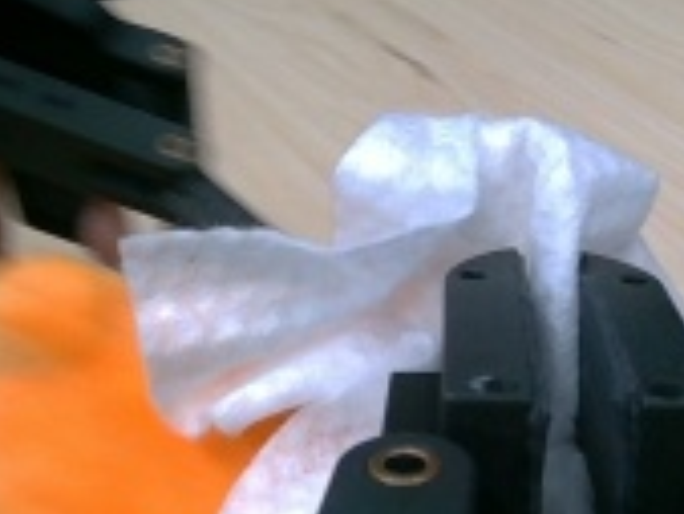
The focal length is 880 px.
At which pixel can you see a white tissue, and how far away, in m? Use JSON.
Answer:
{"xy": [491, 204], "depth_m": 0.111}

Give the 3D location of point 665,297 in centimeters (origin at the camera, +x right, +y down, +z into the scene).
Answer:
(3.4, 0.4, 8.9)

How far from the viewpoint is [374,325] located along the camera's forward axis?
11.1cm

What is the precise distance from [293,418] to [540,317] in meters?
0.033

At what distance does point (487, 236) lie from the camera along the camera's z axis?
0.365 feet

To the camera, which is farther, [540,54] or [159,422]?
[540,54]

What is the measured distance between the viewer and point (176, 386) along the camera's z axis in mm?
108

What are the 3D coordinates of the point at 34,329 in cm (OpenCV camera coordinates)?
(-3.9, 0.9, 12.0)

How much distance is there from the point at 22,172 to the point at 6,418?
0.083 m

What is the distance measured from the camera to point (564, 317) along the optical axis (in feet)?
0.318

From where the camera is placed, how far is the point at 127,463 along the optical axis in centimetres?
11.2

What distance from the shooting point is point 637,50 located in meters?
0.384

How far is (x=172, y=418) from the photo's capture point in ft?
0.363

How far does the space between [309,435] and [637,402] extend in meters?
0.044

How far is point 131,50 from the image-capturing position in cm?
17.9

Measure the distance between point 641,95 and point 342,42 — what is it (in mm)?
151

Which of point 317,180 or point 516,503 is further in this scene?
point 317,180

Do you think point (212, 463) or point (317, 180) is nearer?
point (212, 463)
